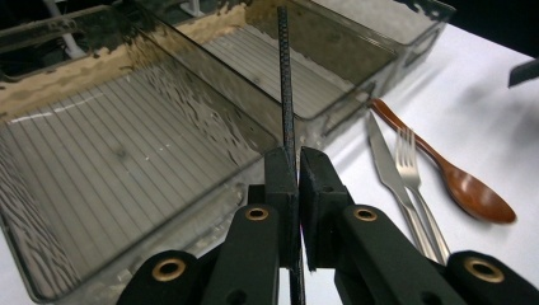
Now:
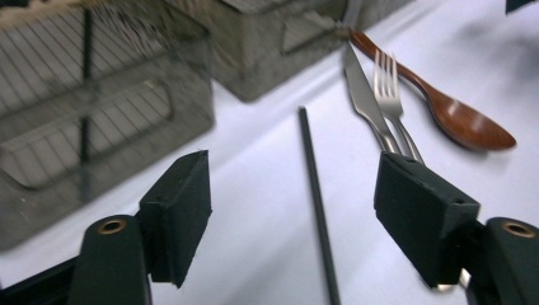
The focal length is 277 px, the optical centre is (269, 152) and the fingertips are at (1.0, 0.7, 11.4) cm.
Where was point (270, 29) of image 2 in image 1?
[318, 123]
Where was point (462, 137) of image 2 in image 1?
[471, 210]
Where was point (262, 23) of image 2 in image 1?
[314, 122]
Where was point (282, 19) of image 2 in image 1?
[329, 114]
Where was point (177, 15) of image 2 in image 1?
[246, 119]
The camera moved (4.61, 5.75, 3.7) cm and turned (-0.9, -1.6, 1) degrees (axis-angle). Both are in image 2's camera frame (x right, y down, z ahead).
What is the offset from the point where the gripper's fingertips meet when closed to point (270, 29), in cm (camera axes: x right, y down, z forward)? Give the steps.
Match in image 1: (318, 123)
Lens distortion: small
Without the rotation = (318, 123) rotated by (0.9, 1.6, -1) degrees = (326, 118)
Disparity in y = 118 - 29 = 89 px
Pixels from centre = 118 - 152 = -34 px
Depth = (focal length * move down - pixels from centre * move ahead) / disparity = (277 * 5.75 - (-34) * 3.7) / 89 = (1592.75 - (-125.8)) / 89 = 1718.55 / 89 = 19.3 cm
Right of the camera = (x - centre x) * depth / focal length = (270 - 269) * 19.3 / 277 = 0.1 cm
Down from the camera = (y - centre y) * depth / focal length = (29 - 152) * 19.3 / 277 = -8.6 cm
Offset = (right, down, depth) - fingertips = (0.1, -8.6, 19.3) - (1.0, 0.7, 11.4) = (-0.9, -9.3, 7.9) cm
Between the fingers? no
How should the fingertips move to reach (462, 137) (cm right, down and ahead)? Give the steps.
Match in image 1: (471, 210)
Lens distortion: small
Without the rotation = (471, 210) rotated by (0.9, 1.6, -1) degrees = (483, 203)
Disparity in y = 203 - 137 = 66 px
Pixels from centre = 203 - 152 = 51 px
Depth = (focal length * move down - pixels from centre * move ahead) / disparity = (277 * 5.75 - 51 * 3.7) / 66 = (1592.75 - 188.7) / 66 = 1404.05 / 66 = 21.3 cm
Right of the camera = (x - centre x) * depth / focal length = (462 - 269) * 21.3 / 277 = 14.8 cm
Down from the camera = (y - centre y) * depth / focal length = (137 - 152) * 21.3 / 277 = -1.2 cm
Offset = (right, down, depth) - fingertips = (14.8, -1.2, 21.3) - (1.0, 0.7, 11.4) = (13.8, -1.9, 9.9) cm
Between the fingers? no
